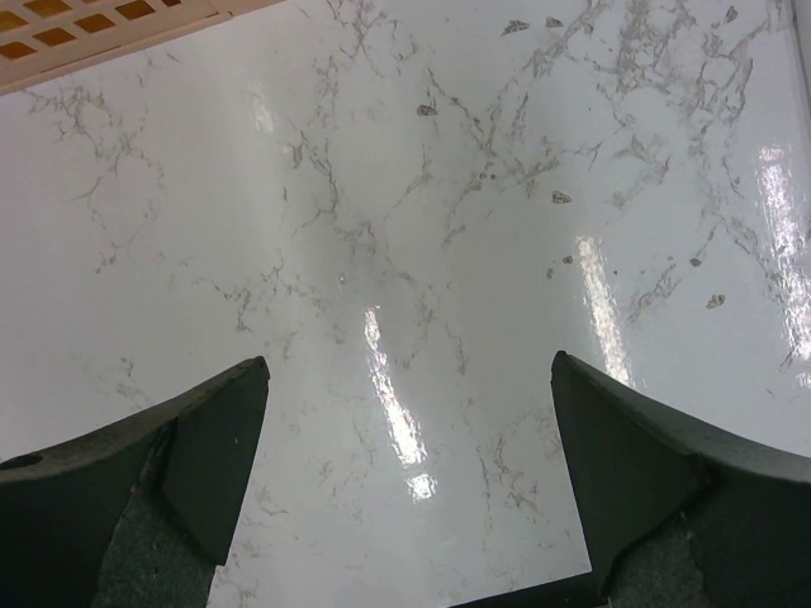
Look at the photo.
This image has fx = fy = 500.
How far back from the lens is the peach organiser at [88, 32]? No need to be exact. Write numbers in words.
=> twenty-four centimetres
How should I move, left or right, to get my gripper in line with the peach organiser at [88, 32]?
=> left
